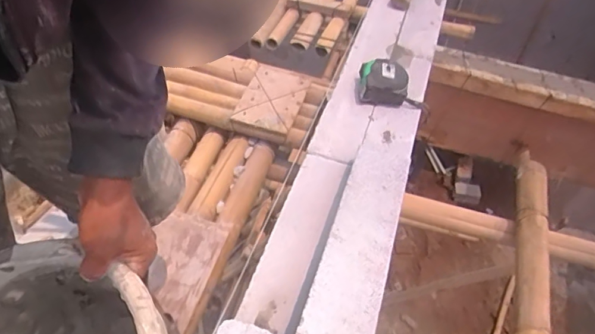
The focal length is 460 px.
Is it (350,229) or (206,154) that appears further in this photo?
(206,154)

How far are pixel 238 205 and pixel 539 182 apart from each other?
2.784ft

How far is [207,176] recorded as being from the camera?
4.225 feet

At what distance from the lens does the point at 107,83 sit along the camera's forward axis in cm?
40.7

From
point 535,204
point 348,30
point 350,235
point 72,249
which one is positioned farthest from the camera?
point 348,30

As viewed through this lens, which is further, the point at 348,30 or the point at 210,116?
the point at 348,30

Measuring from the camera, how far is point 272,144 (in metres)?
1.337

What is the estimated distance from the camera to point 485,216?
1238 mm

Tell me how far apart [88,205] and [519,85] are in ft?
4.543

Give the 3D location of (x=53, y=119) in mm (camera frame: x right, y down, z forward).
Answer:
(-278, -54, 520)

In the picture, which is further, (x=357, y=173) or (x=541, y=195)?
(x=541, y=195)

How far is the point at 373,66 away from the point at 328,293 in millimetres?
423

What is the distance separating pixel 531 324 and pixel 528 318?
0.017 m

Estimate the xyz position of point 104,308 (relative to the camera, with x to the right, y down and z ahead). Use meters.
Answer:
(-0.244, 0.179, 0.572)

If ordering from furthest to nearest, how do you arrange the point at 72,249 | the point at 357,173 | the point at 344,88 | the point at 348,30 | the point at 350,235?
the point at 348,30
the point at 344,88
the point at 357,173
the point at 350,235
the point at 72,249

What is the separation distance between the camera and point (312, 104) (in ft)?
4.384

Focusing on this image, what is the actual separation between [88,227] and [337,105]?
17.58 inches

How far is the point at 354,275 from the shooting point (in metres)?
0.486

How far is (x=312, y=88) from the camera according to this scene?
1.398 m

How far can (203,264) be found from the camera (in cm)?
106.9

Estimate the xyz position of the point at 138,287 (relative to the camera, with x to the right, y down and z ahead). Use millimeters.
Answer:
(-158, 121, 452)

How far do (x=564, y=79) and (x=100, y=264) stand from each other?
156.0 centimetres

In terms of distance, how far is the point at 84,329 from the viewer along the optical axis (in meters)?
0.576
